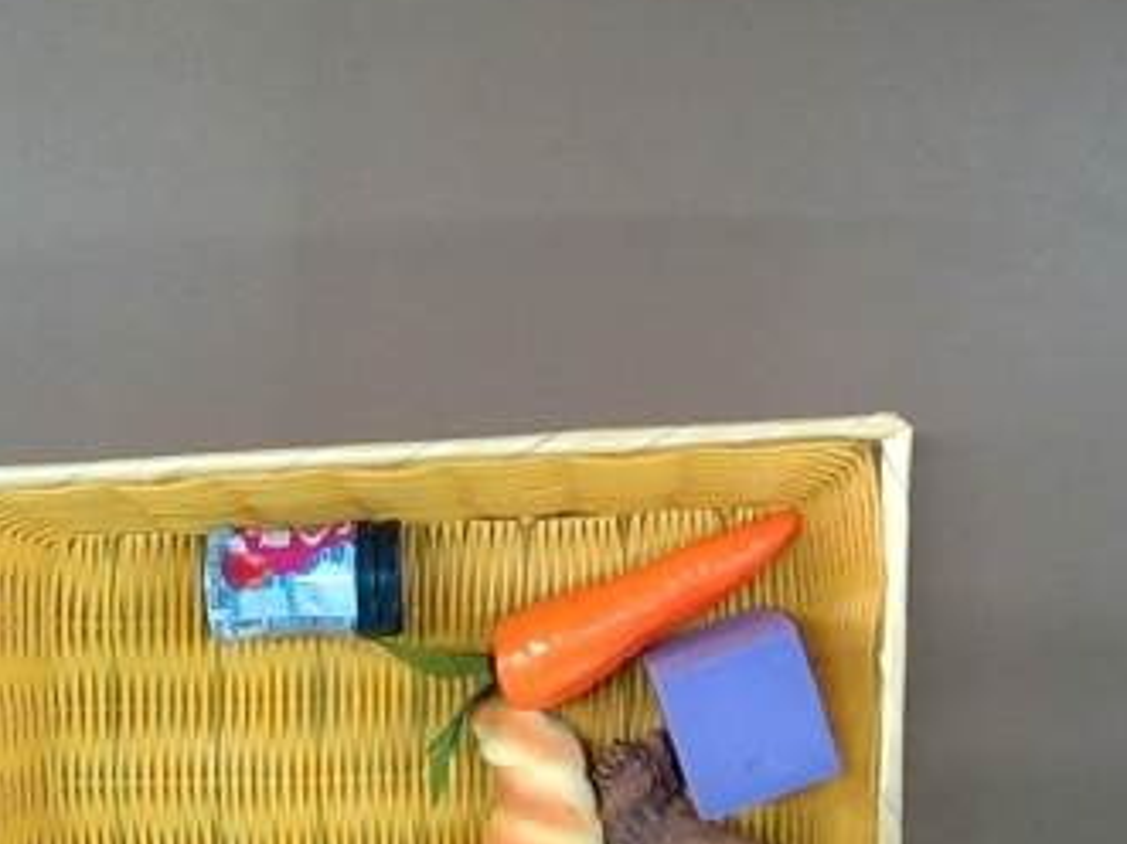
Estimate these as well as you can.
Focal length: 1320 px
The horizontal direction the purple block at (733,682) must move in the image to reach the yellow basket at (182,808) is left.
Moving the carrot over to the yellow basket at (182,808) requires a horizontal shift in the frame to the left.
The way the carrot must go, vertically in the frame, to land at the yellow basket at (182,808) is down.
